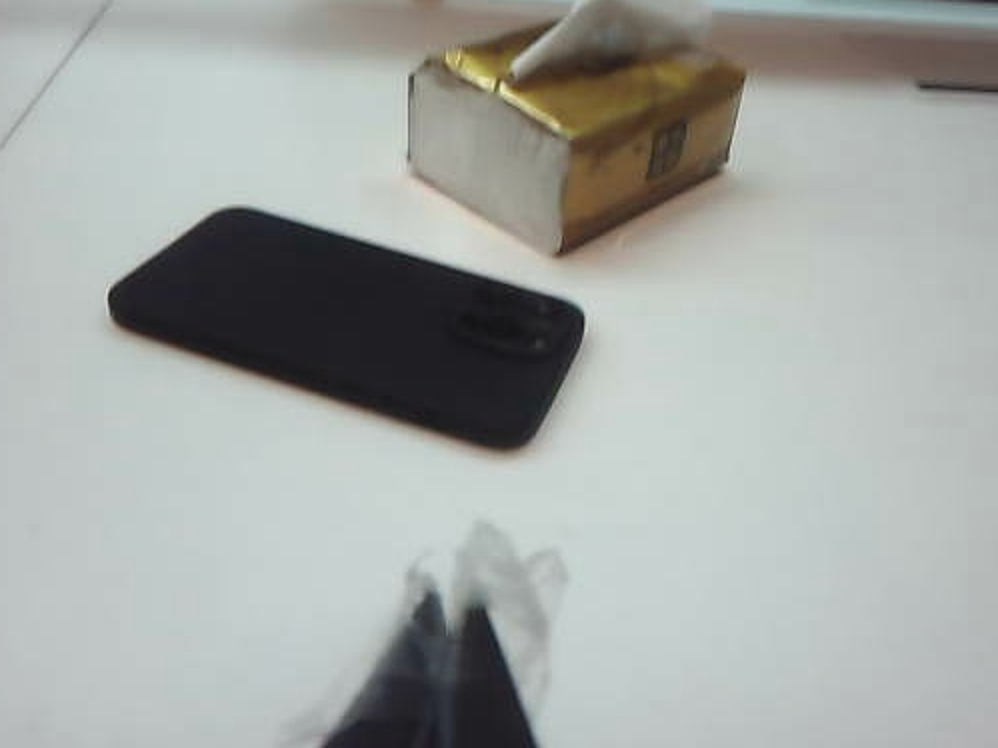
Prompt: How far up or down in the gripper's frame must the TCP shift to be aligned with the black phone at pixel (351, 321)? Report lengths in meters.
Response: 0.095 m down.

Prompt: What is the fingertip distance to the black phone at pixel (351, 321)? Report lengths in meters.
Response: Roughly 0.240 m.

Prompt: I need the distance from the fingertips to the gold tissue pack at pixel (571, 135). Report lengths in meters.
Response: Roughly 0.285 m.

